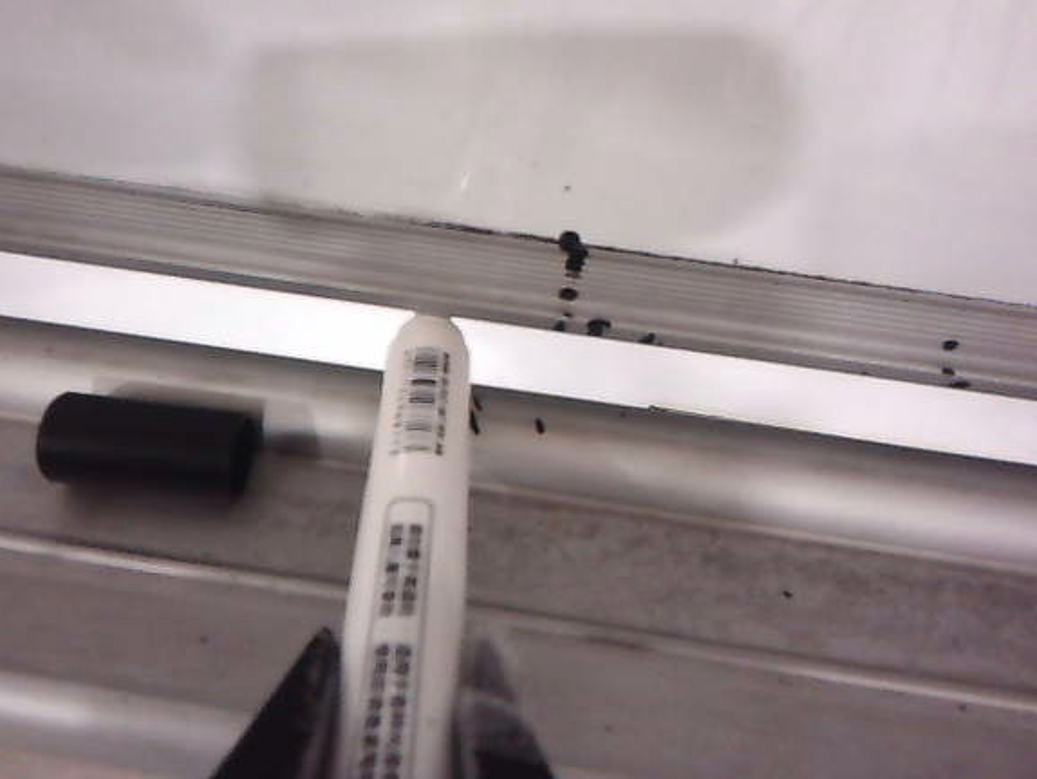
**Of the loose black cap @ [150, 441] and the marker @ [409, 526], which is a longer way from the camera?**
the loose black cap

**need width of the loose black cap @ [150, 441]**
about 14 mm

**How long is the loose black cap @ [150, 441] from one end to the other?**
about 35 mm

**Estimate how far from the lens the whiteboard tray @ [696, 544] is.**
about 139 mm

